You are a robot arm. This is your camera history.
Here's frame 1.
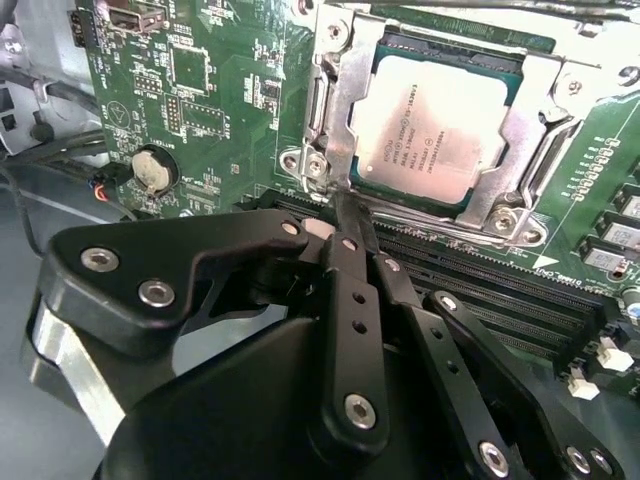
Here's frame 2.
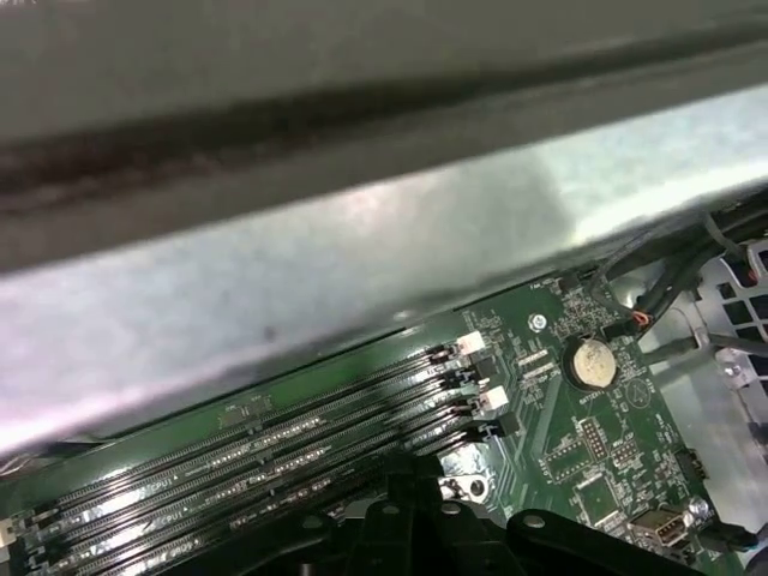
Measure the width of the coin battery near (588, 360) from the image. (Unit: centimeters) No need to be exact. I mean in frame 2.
2 centimetres.
